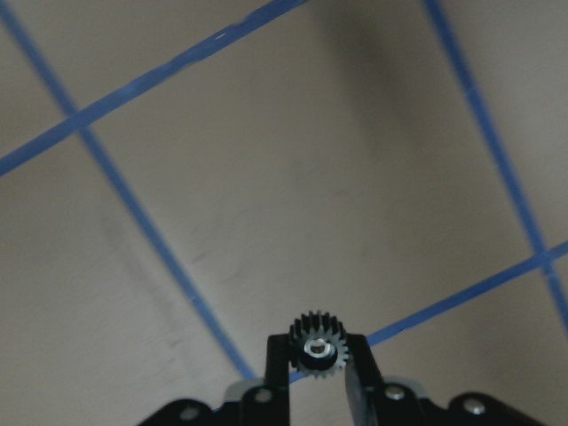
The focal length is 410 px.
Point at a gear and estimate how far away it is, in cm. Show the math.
Location: (320, 351)
Opposite edges: (317, 312), (320, 375)
Apparent size = sqrt((320 - 317)^2 + (375 - 312)^2) = 63 px
Physical size: about 2.1 cm
Distance from the camera = focal length * physical size / apparent size = 410 * 2.1 / 63 = 13.7 cm
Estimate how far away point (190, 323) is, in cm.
30.5
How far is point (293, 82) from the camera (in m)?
0.265
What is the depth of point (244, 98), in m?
0.266
